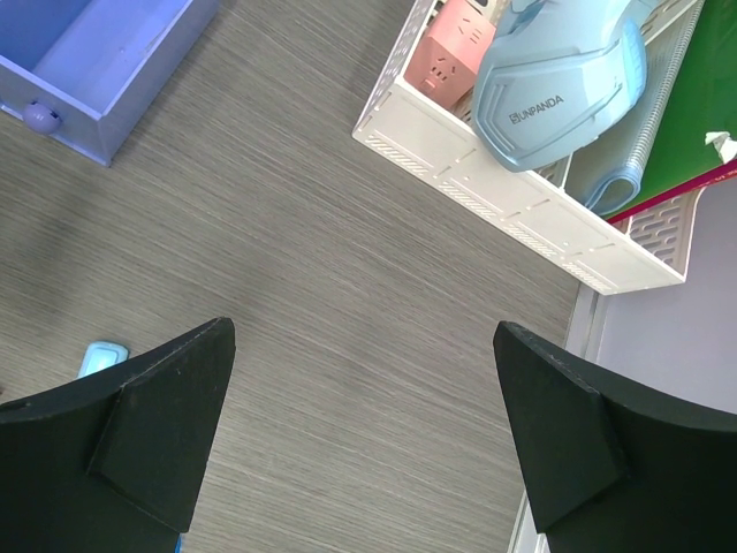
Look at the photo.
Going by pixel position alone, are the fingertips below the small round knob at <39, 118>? Yes.
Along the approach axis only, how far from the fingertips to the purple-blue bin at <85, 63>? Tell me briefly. Still 23.9 centimeters.
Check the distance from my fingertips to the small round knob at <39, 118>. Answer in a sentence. The fingertips are 25.5 centimeters from the small round knob at <39, 118>.
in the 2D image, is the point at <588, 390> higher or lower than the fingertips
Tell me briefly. The point at <588, 390> is lower in the 2D image.
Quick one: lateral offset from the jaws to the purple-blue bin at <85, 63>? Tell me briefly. Best guess: 20.2 centimeters to the left.
